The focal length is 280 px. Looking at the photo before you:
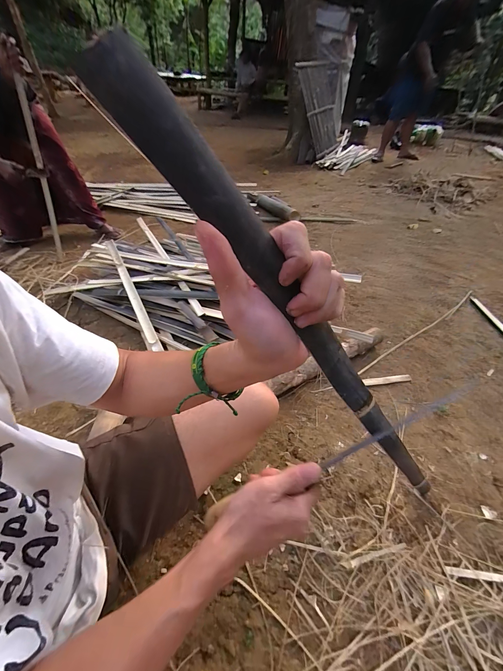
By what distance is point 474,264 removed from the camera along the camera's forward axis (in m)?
1.539

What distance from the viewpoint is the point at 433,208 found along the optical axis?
80.07 inches

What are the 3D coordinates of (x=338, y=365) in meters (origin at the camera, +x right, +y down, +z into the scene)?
(0.087, 0.030, 0.276)

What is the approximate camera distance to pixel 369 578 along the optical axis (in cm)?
55.7

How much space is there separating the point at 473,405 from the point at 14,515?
1097 millimetres

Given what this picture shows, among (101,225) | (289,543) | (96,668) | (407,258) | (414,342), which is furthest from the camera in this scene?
(101,225)

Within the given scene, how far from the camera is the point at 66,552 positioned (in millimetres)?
315

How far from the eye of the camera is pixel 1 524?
0.234 meters

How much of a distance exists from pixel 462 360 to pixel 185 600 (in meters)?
1.131

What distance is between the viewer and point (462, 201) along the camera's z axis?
7.128 feet

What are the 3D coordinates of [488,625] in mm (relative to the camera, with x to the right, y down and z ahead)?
(446, 545, 519)

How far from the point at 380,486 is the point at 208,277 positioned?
903 millimetres

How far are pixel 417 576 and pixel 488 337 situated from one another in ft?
3.080

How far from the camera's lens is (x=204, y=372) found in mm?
268

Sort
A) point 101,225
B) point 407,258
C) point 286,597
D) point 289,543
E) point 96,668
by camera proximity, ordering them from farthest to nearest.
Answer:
point 101,225 > point 407,258 > point 289,543 > point 286,597 > point 96,668

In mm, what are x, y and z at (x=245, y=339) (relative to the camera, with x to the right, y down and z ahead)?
(-4, 3, 206)

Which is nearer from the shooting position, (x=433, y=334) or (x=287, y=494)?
(x=287, y=494)

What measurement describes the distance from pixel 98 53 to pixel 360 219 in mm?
2167

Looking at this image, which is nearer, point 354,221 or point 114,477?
point 114,477

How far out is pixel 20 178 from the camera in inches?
56.54

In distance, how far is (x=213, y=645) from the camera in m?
0.507

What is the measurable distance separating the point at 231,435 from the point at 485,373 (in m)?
0.997
